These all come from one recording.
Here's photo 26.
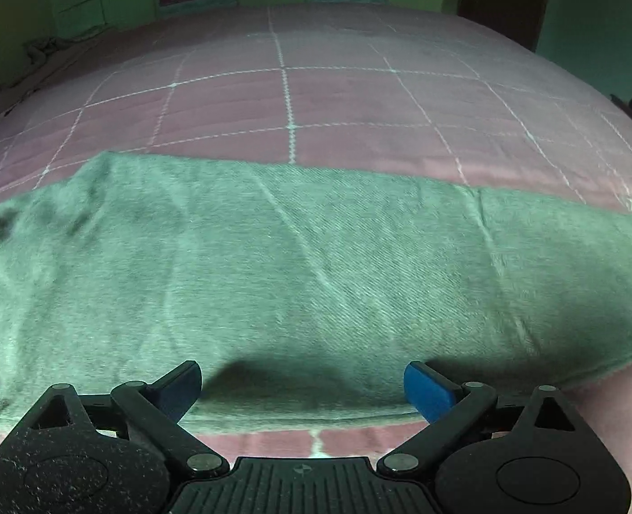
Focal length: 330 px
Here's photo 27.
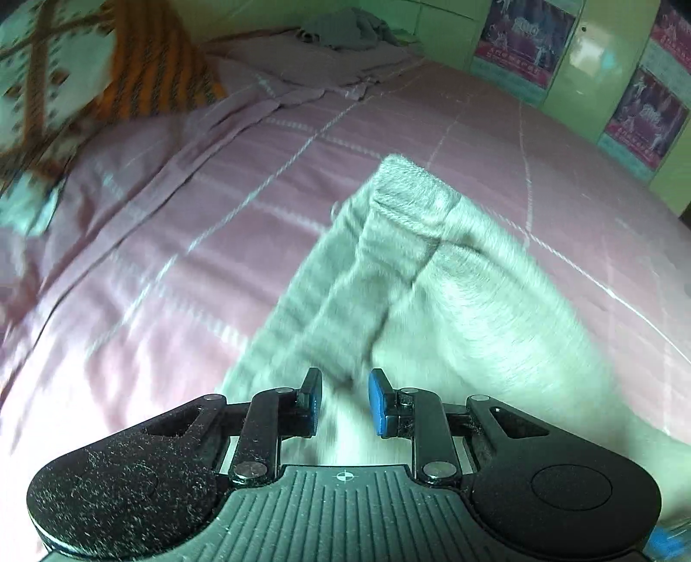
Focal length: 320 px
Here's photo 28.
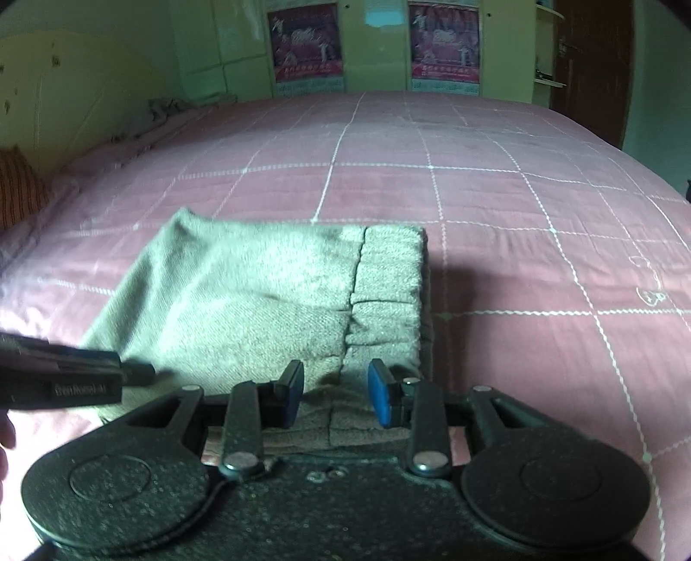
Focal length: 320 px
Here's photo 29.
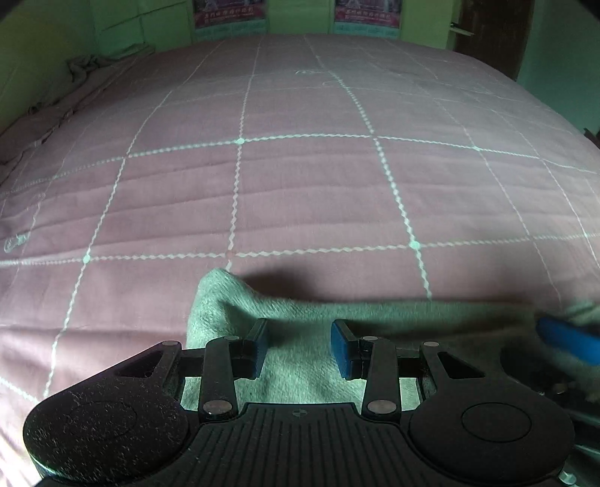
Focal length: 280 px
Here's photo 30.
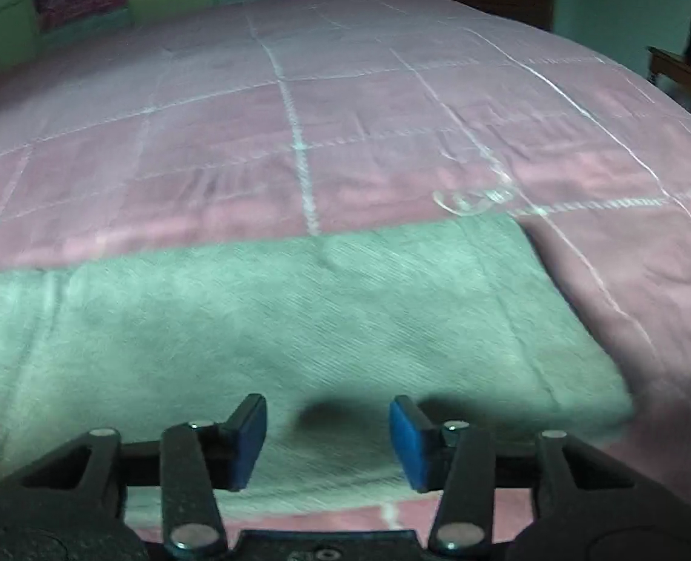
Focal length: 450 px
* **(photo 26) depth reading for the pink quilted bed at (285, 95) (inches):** 13.9
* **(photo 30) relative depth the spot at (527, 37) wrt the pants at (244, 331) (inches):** 16.2
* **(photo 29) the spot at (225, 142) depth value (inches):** 12.4
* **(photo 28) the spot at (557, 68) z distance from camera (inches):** 55.8
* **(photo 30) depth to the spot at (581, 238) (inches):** 10.0
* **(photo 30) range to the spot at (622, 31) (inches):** 69.5
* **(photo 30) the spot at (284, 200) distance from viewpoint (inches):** 11.9
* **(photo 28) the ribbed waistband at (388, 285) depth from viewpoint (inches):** 8.0
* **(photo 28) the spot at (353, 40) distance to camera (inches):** 53.9
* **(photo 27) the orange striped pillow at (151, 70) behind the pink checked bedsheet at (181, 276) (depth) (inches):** 1.8
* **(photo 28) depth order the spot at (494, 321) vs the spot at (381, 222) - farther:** spot at (381, 222)
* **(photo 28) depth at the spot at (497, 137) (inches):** 22.8
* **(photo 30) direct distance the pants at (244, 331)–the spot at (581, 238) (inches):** 8.1
